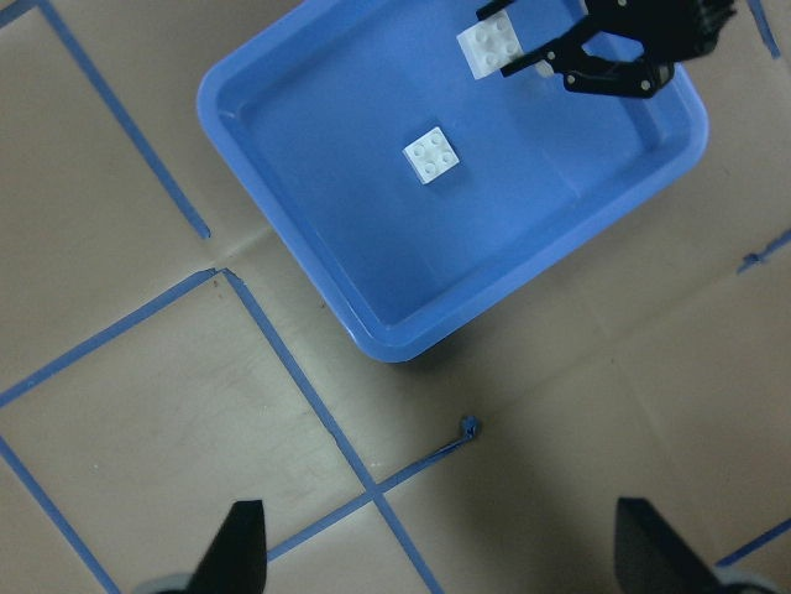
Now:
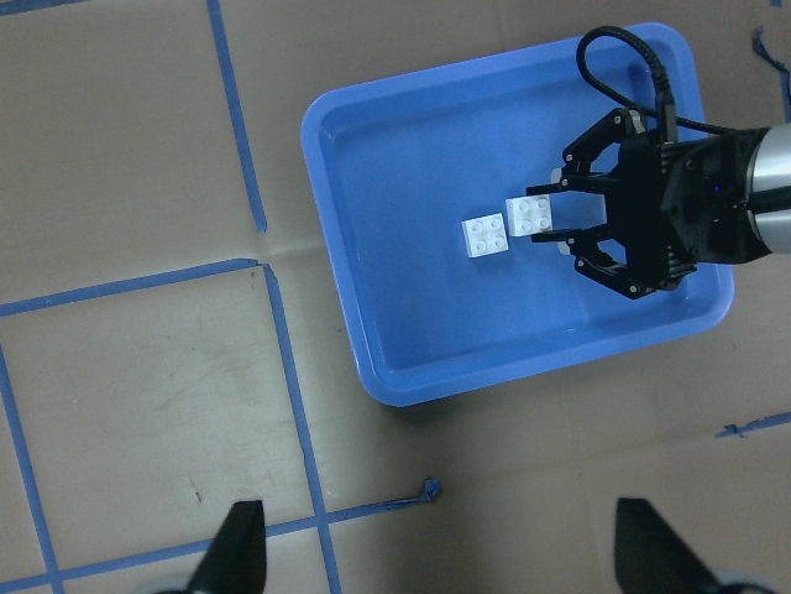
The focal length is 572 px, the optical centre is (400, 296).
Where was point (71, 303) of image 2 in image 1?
[52, 377]
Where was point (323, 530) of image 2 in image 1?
[379, 501]
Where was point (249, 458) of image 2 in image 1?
[283, 460]
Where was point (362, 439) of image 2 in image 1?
[385, 403]
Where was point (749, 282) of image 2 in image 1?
[719, 99]
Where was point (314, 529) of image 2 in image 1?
[371, 503]
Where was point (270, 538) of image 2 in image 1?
[331, 526]
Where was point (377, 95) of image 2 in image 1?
[263, 53]
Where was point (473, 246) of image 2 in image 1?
[423, 172]
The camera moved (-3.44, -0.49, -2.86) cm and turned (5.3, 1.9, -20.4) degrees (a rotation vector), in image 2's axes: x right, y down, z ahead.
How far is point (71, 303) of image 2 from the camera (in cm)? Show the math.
In image 1: (52, 377)
Lens distortion: small
With the camera's turn undone = (52, 377) rotated by (-5.3, -1.9, 20.4) degrees = (7, 298)
Shift in x = 7 - 71 = -64 px
Pixels from centre = 7 - 400 = -393 px
Depth = (focal length * move right - pixels from centre * move ahead) / shift = (572 * (-3.44) - (-393) * (-2.86)) / (-64) = (-1967.68 - 1123.98) / (-64) = -3091.66 / (-64) = 48.3 cm
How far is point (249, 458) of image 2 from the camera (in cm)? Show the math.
In image 1: (283, 460)
Lens distortion: small
With the camera's turn undone = (283, 460) rotated by (-5.3, -1.9, 20.4) degrees = (199, 462)
Shift in x = 199 - 249 = -50 px
Pixels from centre = 199 - 400 = -201 px
Depth = (focal length * move right - pixels from centre * move ahead) / shift = (572 * (-3.44) - (-201) * (-2.86)) / (-50) = (-1967.68 - 574.86) / (-50) = -2542.54 / (-50) = 50.9 cm
